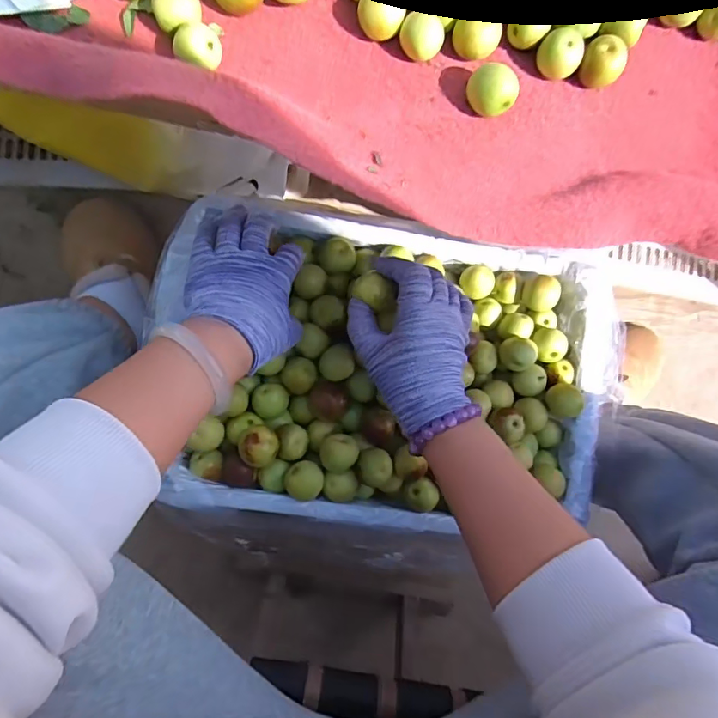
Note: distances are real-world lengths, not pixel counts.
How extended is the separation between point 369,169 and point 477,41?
126 millimetres

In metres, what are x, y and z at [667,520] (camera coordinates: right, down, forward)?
(0.267, 0.140, 0.430)

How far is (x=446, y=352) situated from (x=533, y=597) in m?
0.174

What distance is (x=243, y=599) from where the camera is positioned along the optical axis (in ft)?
2.113

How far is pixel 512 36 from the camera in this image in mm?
374

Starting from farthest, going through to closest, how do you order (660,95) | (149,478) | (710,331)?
(710,331) → (660,95) → (149,478)

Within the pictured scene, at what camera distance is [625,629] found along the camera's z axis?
26.1 centimetres

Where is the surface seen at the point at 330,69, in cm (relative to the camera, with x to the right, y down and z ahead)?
(-2.1, -21.4, 36.6)

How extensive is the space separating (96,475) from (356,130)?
0.909 feet

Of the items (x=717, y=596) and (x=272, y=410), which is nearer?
(x=717, y=596)

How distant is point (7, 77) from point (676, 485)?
0.581 meters

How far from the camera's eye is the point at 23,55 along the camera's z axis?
0.991 ft

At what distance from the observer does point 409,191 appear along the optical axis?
35.4cm

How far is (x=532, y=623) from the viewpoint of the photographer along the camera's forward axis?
0.294m

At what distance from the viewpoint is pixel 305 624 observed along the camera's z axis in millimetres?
688

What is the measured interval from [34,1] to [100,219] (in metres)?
0.336

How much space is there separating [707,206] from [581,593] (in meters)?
0.278

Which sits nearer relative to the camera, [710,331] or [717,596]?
[717,596]

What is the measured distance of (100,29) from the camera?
1.141ft

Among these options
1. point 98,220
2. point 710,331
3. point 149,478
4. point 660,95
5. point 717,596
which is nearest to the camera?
point 149,478

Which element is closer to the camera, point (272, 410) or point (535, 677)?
point (535, 677)

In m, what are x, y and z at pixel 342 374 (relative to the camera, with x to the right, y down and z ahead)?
(-0.016, 0.014, 0.467)

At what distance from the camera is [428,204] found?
0.354 meters
